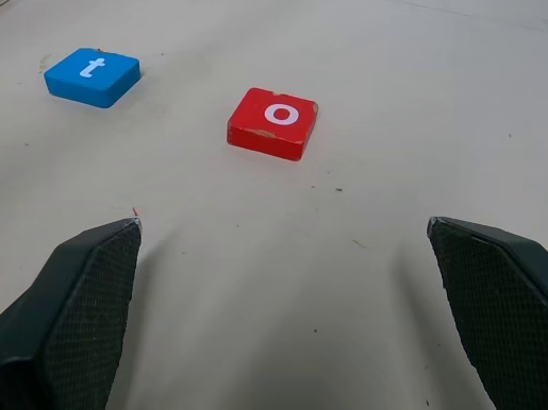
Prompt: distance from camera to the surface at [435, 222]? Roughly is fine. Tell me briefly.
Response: 101 mm or so.

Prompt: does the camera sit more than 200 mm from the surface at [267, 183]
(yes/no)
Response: no

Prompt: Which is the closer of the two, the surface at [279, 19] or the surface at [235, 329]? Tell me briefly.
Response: the surface at [235, 329]

